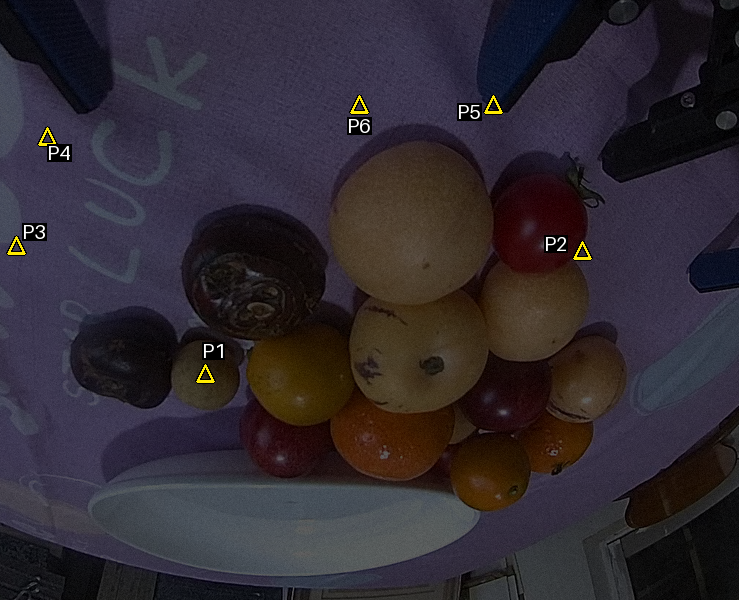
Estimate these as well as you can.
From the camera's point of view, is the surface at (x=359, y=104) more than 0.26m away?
no

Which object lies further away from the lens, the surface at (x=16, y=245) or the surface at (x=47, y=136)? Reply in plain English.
Between the surface at (x=16, y=245) and the surface at (x=47, y=136), the one lying at greater depth is the surface at (x=16, y=245).

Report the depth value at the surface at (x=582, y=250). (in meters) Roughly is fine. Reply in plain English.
The picture puts the surface at (x=582, y=250) at a depth of 0.16m.

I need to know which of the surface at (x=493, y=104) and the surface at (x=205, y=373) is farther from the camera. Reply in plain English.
In this photo, of the surface at (x=493, y=104) and the surface at (x=205, y=373), the more distant one is the surface at (x=205, y=373).

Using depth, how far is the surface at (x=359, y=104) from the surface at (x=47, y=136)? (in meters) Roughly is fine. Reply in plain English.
Going straight from the surface at (x=359, y=104) to the surface at (x=47, y=136) covers 0.09m.

